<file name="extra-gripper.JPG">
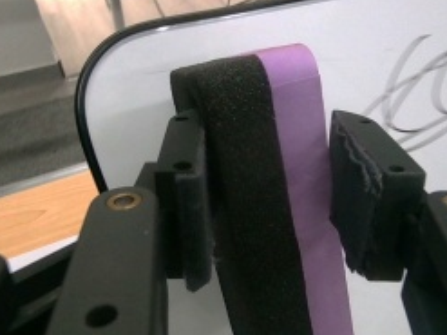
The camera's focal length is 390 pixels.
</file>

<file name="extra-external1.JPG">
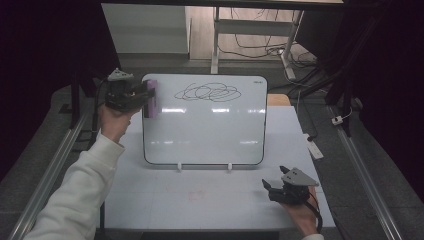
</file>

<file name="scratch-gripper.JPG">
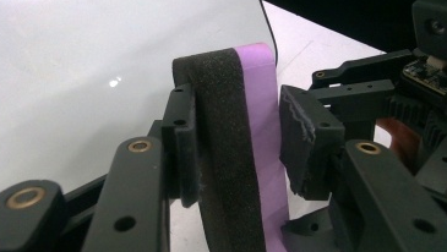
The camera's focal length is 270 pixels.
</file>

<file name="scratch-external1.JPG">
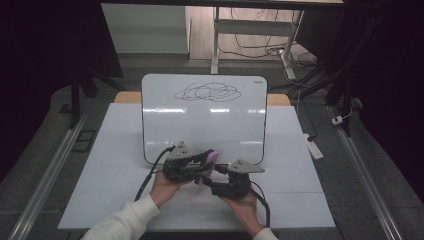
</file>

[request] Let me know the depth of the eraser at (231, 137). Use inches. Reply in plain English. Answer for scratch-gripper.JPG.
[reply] I'd estimate 4.3 in.
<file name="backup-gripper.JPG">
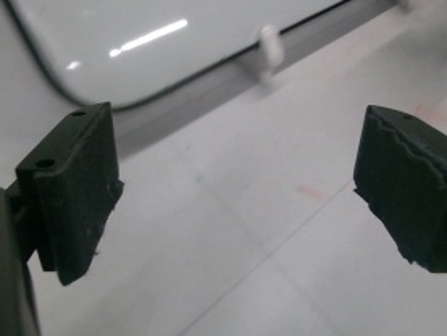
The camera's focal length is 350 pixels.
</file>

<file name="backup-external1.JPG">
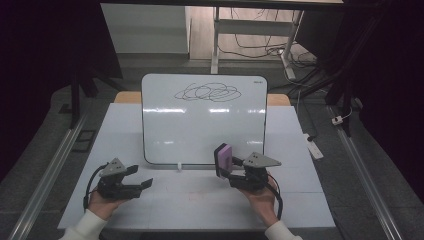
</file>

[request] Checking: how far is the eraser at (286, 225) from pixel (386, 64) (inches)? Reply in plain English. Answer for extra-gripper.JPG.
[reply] Best guess: 4.6 in.
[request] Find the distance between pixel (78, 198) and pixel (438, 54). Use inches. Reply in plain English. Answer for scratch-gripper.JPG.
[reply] The distance is about 6.8 in.
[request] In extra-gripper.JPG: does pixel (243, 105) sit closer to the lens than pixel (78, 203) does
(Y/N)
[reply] Y
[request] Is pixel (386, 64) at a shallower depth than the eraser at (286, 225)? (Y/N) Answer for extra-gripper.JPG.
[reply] N
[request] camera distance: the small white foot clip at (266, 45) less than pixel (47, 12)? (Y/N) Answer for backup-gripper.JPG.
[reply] N
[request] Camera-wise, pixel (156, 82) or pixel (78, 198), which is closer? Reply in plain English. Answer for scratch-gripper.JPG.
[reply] Closer: pixel (78, 198)
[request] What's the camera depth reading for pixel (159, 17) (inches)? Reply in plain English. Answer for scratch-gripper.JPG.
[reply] Close to 7.2 in.
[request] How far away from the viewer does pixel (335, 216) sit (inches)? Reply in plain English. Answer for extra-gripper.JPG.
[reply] The camera is 4.3 in from pixel (335, 216).
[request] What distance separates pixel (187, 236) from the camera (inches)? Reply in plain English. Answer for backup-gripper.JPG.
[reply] Somewhere near 6.3 in.
